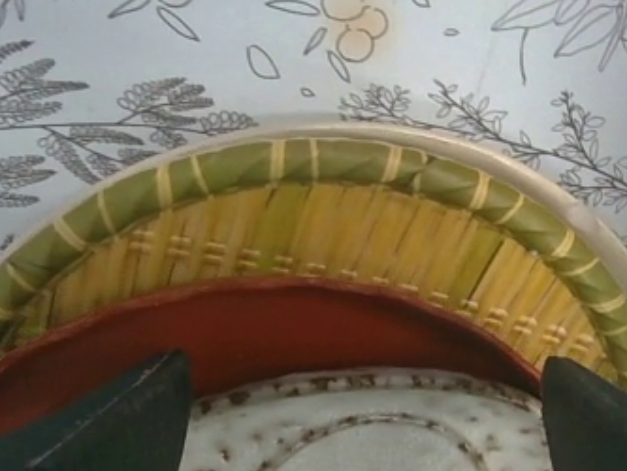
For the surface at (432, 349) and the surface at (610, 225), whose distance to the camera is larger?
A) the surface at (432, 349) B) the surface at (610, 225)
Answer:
B
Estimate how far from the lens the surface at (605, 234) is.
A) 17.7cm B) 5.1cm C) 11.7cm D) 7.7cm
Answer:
A
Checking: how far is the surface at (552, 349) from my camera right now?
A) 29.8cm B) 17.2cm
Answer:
B
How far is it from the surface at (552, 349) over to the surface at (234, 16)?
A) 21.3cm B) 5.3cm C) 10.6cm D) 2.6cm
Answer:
C
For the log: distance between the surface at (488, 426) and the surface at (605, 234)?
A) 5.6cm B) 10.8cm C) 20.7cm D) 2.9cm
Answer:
A
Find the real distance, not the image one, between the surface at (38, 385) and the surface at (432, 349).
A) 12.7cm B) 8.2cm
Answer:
B
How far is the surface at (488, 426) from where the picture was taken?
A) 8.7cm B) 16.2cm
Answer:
B
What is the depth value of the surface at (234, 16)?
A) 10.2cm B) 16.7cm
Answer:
B
